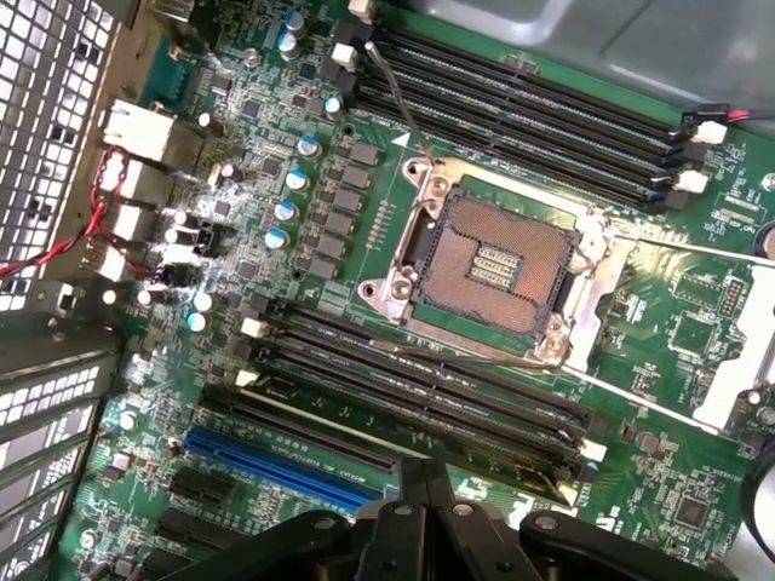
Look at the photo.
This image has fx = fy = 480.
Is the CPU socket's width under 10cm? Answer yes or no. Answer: yes
